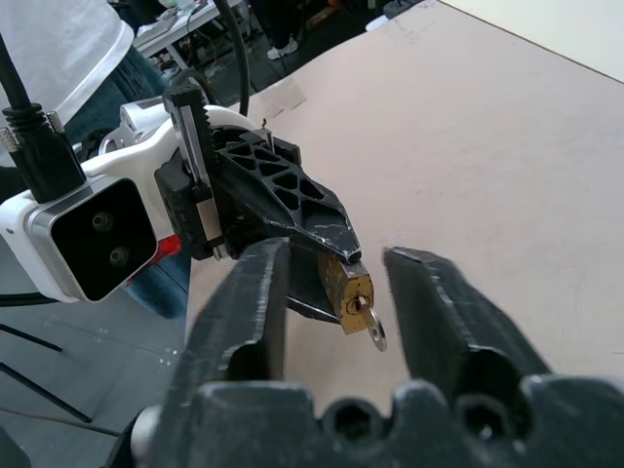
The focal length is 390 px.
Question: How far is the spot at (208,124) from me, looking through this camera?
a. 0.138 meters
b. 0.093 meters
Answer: a

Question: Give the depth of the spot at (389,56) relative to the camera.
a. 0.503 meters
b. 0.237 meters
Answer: a

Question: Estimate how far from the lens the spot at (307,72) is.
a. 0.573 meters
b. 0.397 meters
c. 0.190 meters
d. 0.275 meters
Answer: a

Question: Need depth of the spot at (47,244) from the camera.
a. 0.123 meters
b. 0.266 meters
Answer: a

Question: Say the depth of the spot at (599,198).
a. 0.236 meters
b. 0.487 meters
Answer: a

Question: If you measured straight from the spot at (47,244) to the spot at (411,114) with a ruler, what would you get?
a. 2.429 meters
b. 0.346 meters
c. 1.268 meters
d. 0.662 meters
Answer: b

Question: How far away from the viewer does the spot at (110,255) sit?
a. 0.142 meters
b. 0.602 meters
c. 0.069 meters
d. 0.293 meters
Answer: a

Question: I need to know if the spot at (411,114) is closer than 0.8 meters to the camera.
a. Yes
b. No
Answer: a

